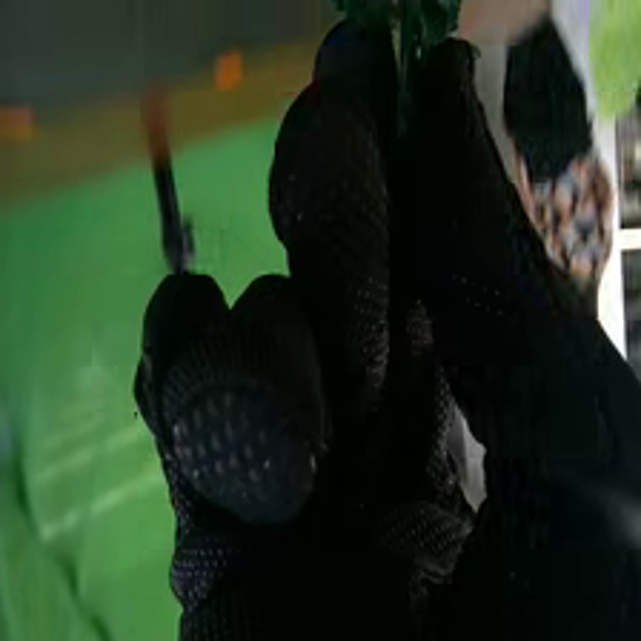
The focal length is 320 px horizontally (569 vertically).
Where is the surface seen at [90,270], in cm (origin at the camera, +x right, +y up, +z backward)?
(-82.2, 9.5, -112.9)

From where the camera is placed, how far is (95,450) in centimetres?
115.1

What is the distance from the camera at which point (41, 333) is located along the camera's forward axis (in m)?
1.093

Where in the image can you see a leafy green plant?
(416, 21)

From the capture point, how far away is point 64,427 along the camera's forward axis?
1120mm

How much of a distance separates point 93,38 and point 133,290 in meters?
1.124

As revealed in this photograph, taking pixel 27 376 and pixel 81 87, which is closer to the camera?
pixel 81 87

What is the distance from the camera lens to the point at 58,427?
1115mm

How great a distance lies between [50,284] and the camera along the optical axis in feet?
3.600

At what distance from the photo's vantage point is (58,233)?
110.2cm

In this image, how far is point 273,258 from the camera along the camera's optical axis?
4.260 ft

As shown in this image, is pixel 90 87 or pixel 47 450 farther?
pixel 47 450

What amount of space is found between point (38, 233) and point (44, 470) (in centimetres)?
45.9

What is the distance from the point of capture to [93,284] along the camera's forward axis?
113.3 cm

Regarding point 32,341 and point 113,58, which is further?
point 32,341

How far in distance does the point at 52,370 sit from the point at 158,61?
121.8cm

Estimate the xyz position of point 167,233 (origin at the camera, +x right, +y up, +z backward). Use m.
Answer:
(-0.187, 0.057, -0.385)

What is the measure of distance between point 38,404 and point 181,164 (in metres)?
0.669
